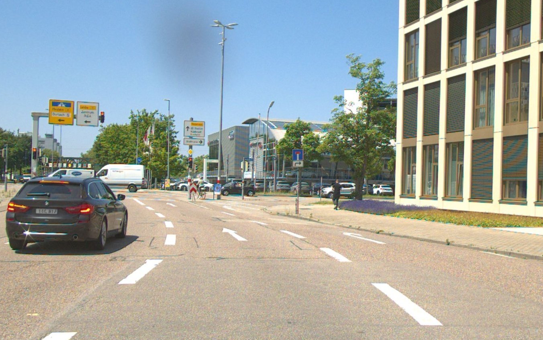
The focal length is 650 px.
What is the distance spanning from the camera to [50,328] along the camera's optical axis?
6509 mm

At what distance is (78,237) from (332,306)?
6765mm

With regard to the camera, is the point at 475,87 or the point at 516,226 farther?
the point at 475,87

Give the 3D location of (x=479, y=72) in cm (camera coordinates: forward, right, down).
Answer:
(3421, 1113, -499)

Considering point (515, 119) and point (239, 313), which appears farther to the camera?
point (515, 119)

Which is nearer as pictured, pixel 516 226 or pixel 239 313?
pixel 239 313

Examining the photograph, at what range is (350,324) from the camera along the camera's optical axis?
6.60 metres

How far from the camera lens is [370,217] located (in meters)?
31.3

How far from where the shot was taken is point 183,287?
8.75 metres

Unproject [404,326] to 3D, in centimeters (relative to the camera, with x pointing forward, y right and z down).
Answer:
(662, 138, 154)

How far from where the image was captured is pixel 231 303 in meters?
7.66

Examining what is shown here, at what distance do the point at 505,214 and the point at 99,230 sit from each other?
20.4 m

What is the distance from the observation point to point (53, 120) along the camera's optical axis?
50.7m

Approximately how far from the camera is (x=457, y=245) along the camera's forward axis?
17.5m

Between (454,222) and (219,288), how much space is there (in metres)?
20.1

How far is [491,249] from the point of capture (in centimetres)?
1688

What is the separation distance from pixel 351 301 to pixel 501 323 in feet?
6.09

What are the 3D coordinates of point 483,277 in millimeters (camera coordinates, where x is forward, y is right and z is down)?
(10524, 3508, 1703)

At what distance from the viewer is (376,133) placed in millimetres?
53516

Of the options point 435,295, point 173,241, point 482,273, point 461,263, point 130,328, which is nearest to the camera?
point 130,328

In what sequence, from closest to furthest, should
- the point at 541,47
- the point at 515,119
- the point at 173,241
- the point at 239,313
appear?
1. the point at 239,313
2. the point at 173,241
3. the point at 541,47
4. the point at 515,119

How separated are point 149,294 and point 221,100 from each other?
4776 centimetres

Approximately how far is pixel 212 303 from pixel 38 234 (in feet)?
19.6
